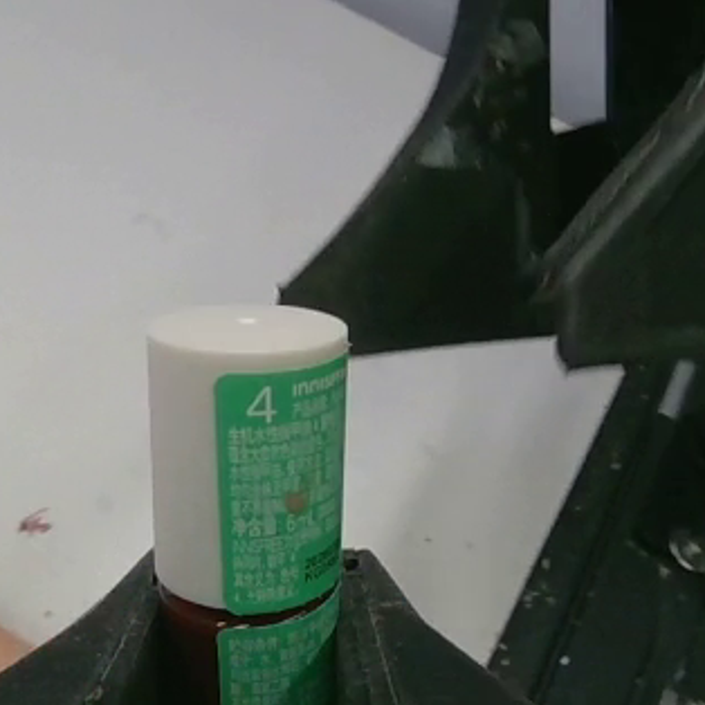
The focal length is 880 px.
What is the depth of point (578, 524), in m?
0.52
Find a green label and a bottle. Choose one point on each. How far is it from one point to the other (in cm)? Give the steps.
Green label: pixel (281, 420), depth ≈ 9.5 cm
Bottle: pixel (245, 380), depth ≈ 9.2 cm
Gap in the image plane ≈ 0.5 cm
Depth gap = 9.5 - 9.2 = 0.3 cm
Total distance = √(gap in the image plane² + depth gap²) = √(0.5² + 0.3²) = 0.6 cm
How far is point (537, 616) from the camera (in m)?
0.48
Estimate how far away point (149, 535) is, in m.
0.46
